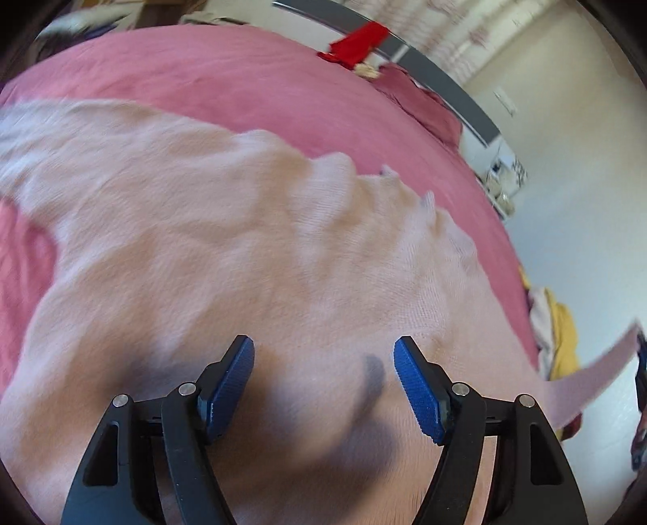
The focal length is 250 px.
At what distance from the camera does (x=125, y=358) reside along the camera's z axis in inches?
2.86

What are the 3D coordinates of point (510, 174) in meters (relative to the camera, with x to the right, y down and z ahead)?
(1.316, -0.688, 1.281)

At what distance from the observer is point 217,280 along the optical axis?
0.350 feet

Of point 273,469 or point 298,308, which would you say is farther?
point 298,308

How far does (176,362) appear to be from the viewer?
0.277 feet

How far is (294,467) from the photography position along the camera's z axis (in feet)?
0.271

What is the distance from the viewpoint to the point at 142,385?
74 millimetres

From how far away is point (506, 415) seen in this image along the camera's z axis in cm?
5.5

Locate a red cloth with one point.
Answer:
[359, 42]

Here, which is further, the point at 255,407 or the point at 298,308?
the point at 298,308

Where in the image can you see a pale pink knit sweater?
[211, 249]

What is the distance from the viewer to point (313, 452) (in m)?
0.090

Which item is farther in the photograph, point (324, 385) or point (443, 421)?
point (324, 385)

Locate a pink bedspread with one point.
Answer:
[226, 81]

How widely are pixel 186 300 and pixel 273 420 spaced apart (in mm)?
63

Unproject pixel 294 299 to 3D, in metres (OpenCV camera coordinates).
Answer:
(-0.014, 0.014, 0.125)

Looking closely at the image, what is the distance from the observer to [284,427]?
0.298ft

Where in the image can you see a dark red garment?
[424, 105]

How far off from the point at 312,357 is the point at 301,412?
0.091 ft

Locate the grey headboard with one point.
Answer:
(445,76)

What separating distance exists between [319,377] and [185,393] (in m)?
0.064

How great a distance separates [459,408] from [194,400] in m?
0.081
